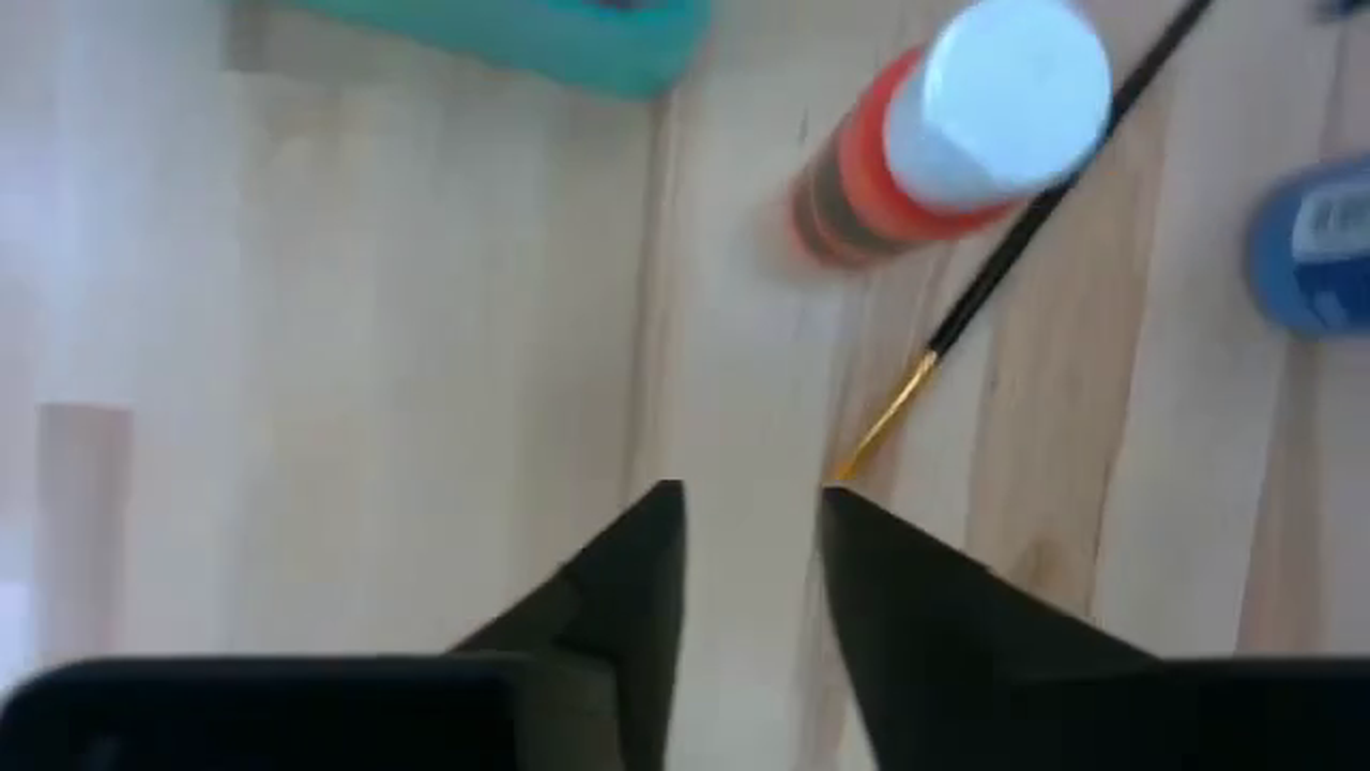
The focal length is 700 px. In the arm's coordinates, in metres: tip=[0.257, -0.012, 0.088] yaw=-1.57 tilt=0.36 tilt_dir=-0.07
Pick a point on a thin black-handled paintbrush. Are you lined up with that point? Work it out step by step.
Thin black-handled paintbrush: at (878, 435)
Going straight down, the gripper lands at: (720, 461)
Error right in the image ≈ 0.046 m
Error up in the image ≈ 0.007 m
Image right, in the arm's axes = (cos(yaw), sin(yaw)) = (cos(-1.57), sin(-1.57)) = (0.001, -1.000)
Image up, in the arm's axes = (-sin(yaw), cos(yaw)) = (1.000, 0.001)
Move = error right × image right + error up × image up = 0.046 × (0.001, -1.000) + 0.007 × (1.000, 0.001) = (0.007, -0.046) m
New position = tip + move = (0.257, -0.012) + (0.007, -0.046) = (0.264, -0.058) m
Distance to move = √(0.007² + (-0.046)²) = 0.047 m
Lined up (within 0.02 m)? 0.047 ≥ 0.02, so no
